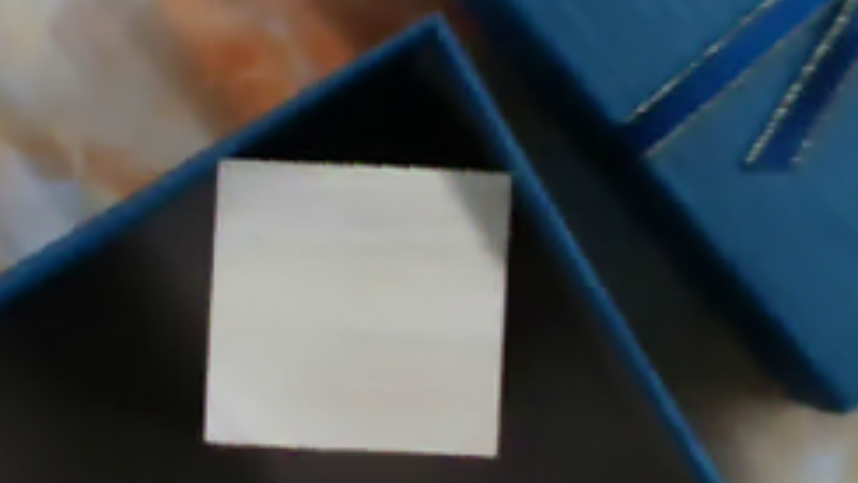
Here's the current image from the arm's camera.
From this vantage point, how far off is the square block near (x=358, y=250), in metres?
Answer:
0.318 m
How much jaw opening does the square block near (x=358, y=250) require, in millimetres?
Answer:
58 mm
